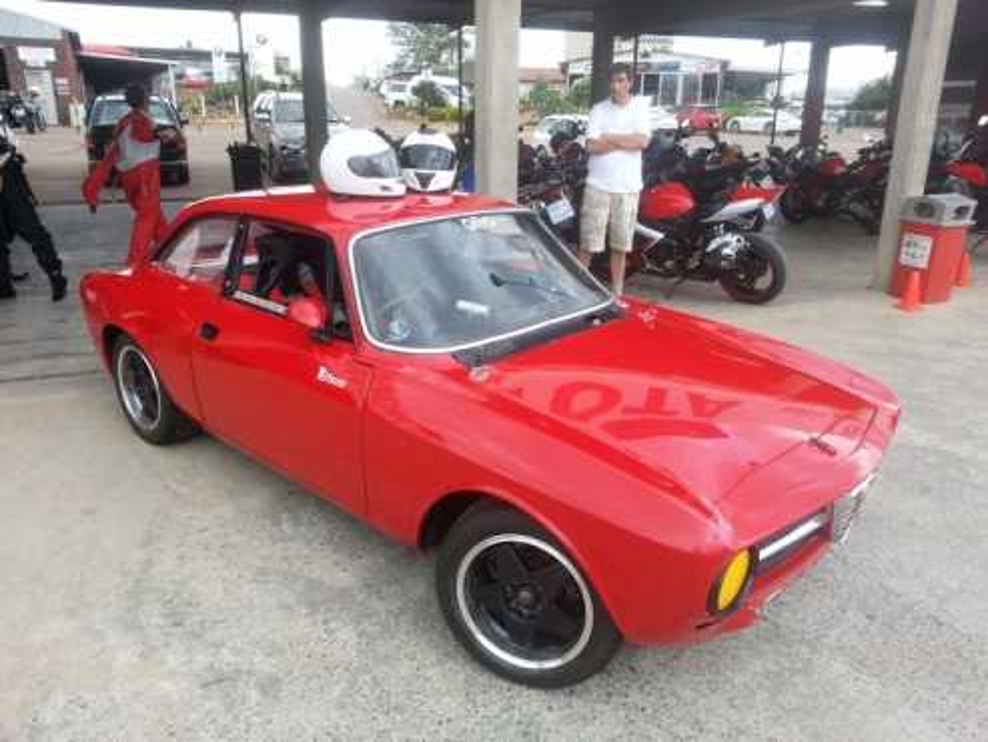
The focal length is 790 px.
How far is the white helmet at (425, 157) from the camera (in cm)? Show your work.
Opposite edges: (428, 128), (428, 192)
Actual span: about 30.7 cm
Apparent span = 192 - 128 = 64 px
Depth = focal length * actual span / apparent span = 790 * 30.7 / 64 = 379.0 cm
